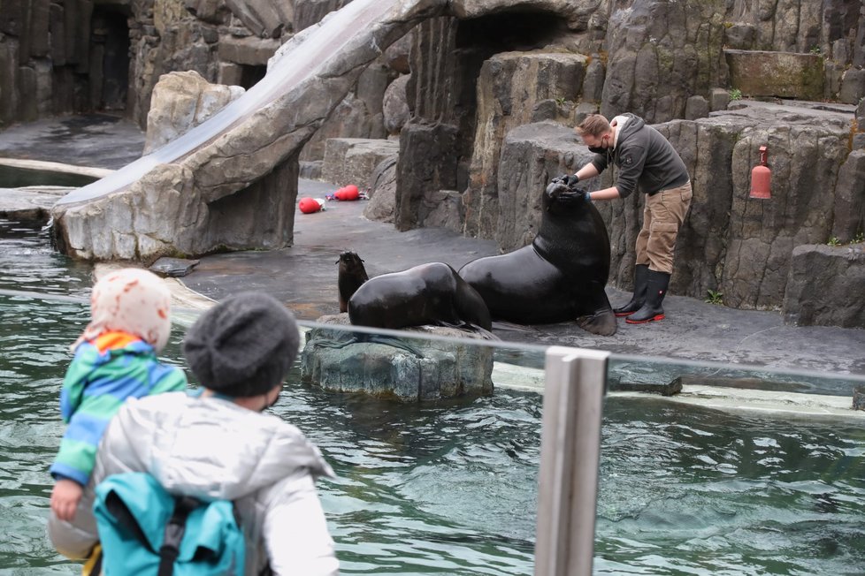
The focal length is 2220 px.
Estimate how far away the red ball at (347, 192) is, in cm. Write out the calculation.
Endpoints: (331, 196), (360, 194)
Physical span ~ 38.3 cm
Span in pixels = sqrt((360 - 331)**2 + (196 - 194)**2) = 29 px
Distance = focal length * physical span / span in pixels = 2220 * 38.3 / 29 = 2931.9 cm
